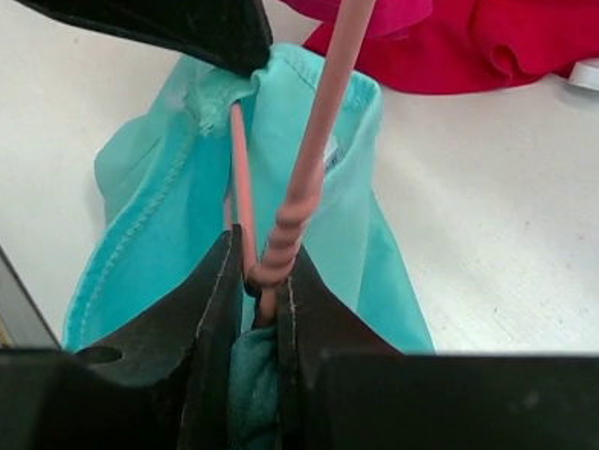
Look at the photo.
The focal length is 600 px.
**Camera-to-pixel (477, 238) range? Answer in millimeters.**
388

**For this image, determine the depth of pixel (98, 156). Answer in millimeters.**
406

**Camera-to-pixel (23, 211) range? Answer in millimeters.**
424

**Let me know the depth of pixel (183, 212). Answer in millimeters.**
198

